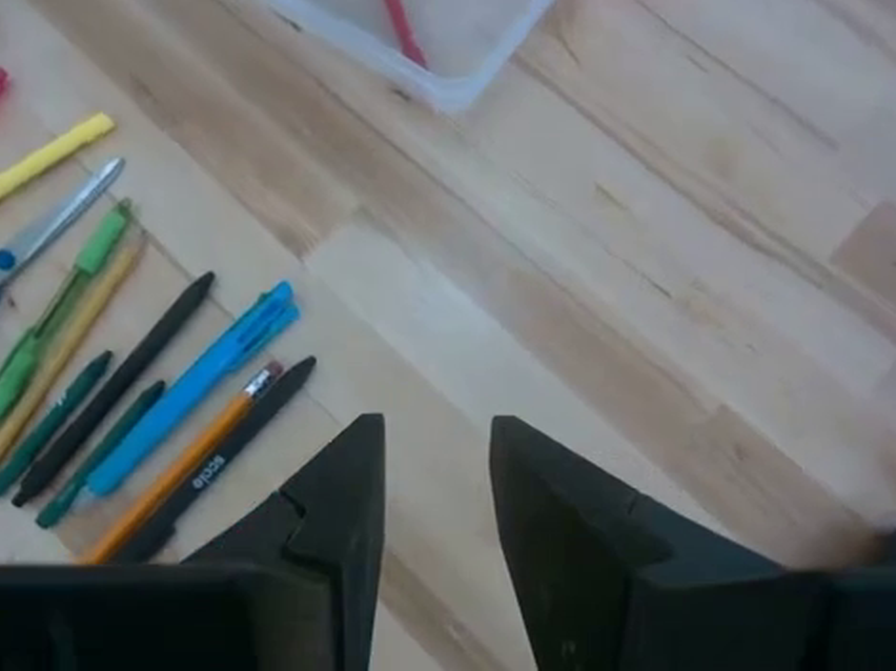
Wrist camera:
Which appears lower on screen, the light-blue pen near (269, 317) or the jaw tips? The jaw tips are lower in the frame.
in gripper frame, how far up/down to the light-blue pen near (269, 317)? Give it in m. It's 0.044 m down in the gripper's frame.
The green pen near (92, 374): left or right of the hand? Easy: left.
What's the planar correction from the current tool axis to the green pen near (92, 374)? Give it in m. The gripper should go 0.154 m left and 0.072 m down.
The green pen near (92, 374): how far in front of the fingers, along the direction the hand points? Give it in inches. Around 7.3 in to go.
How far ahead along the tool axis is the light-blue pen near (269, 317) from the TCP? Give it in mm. 191 mm from the fingertips.
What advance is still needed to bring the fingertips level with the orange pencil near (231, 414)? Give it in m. 0.170 m from the fingertips.
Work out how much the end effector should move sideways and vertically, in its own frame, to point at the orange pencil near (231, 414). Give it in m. You'd move 0.082 m left and 0.086 m down.
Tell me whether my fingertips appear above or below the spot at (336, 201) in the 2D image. In the 2D image, the fingertips are below the spot at (336, 201).
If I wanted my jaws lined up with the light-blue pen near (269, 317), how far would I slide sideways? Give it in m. Estimate: 0.064 m left.
